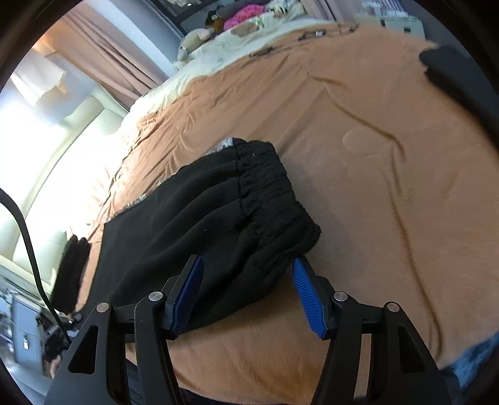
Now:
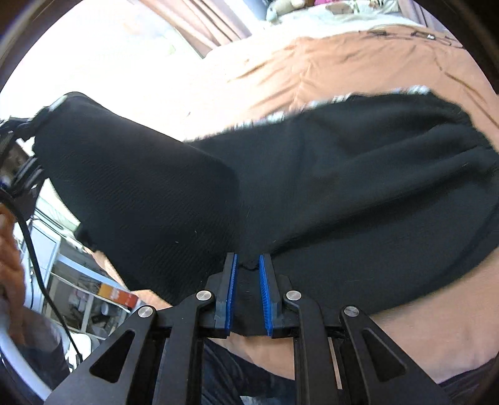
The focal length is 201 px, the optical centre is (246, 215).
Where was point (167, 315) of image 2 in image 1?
on the gripper
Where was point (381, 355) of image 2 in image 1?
on the gripper
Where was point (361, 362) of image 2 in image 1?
on the gripper
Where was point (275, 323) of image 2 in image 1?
on the gripper
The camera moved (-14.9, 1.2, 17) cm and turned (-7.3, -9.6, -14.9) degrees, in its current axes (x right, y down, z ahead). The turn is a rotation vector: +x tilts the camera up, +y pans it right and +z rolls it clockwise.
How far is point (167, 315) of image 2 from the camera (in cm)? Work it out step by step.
Match in image 1: it moves with the camera, so can't triangulate
Estimated depth ≈ 7.0 cm
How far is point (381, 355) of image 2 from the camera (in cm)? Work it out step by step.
Match in image 1: it moves with the camera, so can't triangulate
Estimated depth ≈ 4.6 cm
